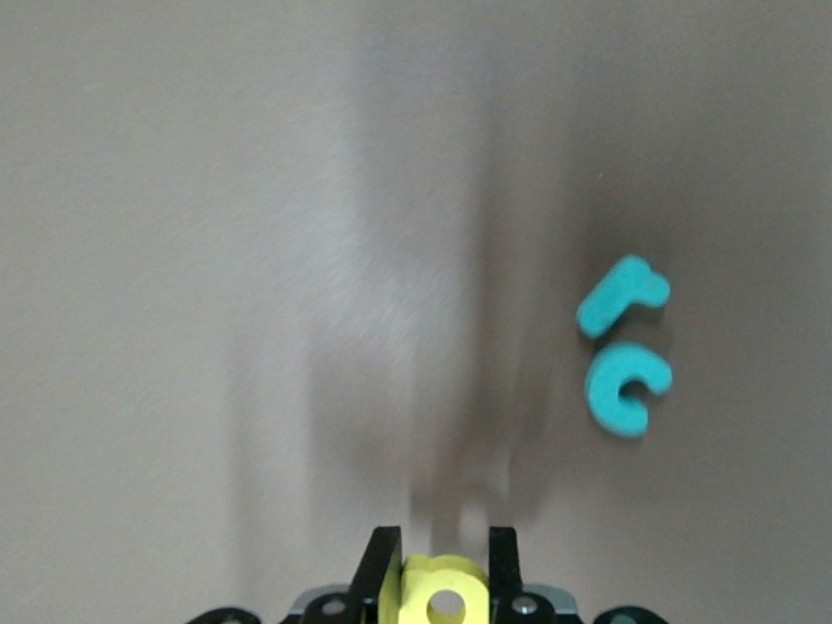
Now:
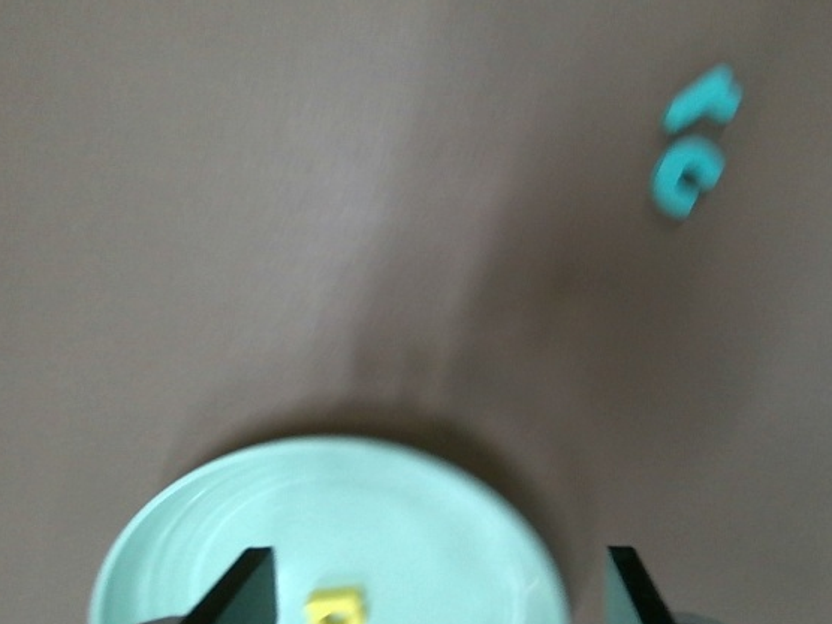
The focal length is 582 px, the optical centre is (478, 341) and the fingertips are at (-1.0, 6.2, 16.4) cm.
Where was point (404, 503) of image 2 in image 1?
out of view
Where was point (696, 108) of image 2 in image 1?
[618, 304]
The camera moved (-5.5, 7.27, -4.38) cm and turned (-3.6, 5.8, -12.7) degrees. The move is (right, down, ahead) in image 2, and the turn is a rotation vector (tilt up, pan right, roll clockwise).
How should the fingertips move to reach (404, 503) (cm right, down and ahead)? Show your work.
In image 1: out of view, so can't triangulate
Estimated depth ≈ 24.4 cm
Right of the camera = (x - centre x) · depth / focal length = (404 - 478) · 24.4 / 582 = -3.1 cm
Down from the camera = (y - centre y) · depth / focal length = (503 - 341) · 24.4 / 582 = 6.8 cm
Offset = (right, down, depth) - fingertips = (-3.1, 6.8, 24.4) - (-1.0, 6.2, 16.4) = (-2.1, 0.6, 8.0) cm
Between the fingers? no
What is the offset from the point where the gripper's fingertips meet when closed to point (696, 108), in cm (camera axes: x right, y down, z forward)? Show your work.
In image 1: (618, 304)
Lens distortion: small
Without the rotation = (618, 304) rotated by (3.6, -5.8, 12.7) degrees = (566, 293)
Parallax in y = 293 - 108 = 185 px
Pixels from centre = 293 - 341 = -48 px
Depth = (focal length · move down - pixels from centre · move ahead) / parallax = (582 · 7.27 - (-48) · (-4.38)) / 185 = (4231.14 - 210.24) / 185 = 4020.9 / 185 = 21.7 cm
Right of the camera = (x - centre x) · depth / focal length = (696 - 478) · 21.7 / 582 = 8.1 cm
Down from the camera = (y - centre y) · depth / focal length = (108 - 341) · 21.7 / 582 = -8.7 cm
Offset = (right, down, depth) - fingertips = (8.1, -8.7, 21.7) - (-1.0, 6.2, 16.4) = (9.1, -14.9, 5.3) cm
Between the fingers? no
